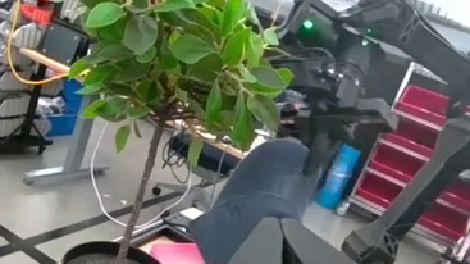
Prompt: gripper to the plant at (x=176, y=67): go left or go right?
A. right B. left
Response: B.

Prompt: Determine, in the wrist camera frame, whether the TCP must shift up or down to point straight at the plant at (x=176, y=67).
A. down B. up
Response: B.

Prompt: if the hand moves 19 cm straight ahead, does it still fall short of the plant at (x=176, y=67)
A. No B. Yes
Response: B.

